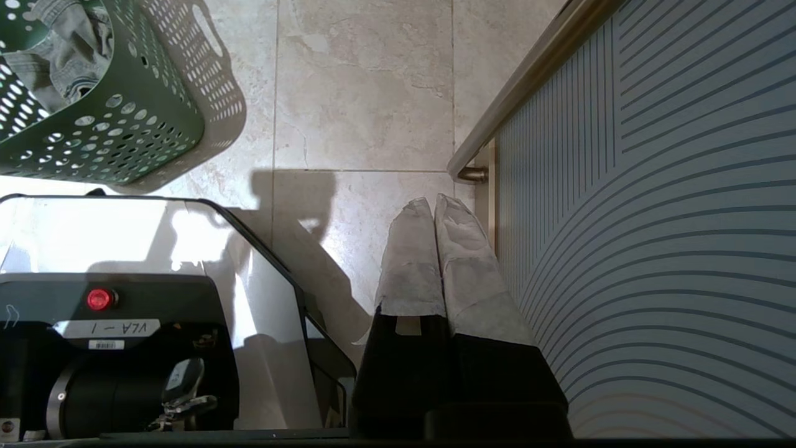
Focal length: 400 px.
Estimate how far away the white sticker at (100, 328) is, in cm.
46.5
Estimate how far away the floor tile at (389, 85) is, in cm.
74.0
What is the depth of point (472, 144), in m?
0.48
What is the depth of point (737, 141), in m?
0.20
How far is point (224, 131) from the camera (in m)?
0.72
